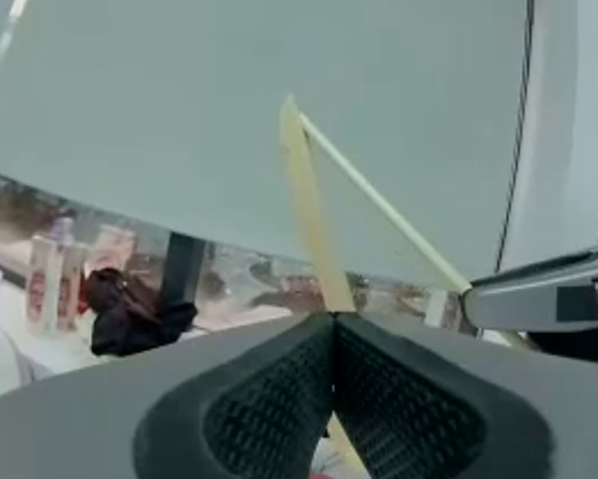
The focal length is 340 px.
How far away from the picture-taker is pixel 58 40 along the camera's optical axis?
2.934ft

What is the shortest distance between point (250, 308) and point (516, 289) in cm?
118.3

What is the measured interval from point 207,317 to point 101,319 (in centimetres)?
40.5

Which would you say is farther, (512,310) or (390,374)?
(512,310)

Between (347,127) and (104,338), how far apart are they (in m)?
0.84

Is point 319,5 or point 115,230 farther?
point 115,230

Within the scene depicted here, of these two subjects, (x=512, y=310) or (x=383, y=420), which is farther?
(x=512, y=310)

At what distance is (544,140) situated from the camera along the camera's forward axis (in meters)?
0.77

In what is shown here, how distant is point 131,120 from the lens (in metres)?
0.92

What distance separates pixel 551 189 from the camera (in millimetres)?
734

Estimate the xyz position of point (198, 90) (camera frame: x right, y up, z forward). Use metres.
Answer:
(-0.292, 0.406, 0.892)

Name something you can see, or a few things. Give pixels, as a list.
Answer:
- hanger (312,198)

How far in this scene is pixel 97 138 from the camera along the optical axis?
3.087 feet

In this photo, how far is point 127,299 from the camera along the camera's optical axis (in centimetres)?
96.3

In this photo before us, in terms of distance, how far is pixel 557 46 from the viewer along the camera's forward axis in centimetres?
68.6

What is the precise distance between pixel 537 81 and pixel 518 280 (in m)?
0.95

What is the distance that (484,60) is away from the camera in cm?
81.8

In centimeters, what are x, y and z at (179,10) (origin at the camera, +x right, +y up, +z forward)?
(-37.4, 65.7, 85.1)
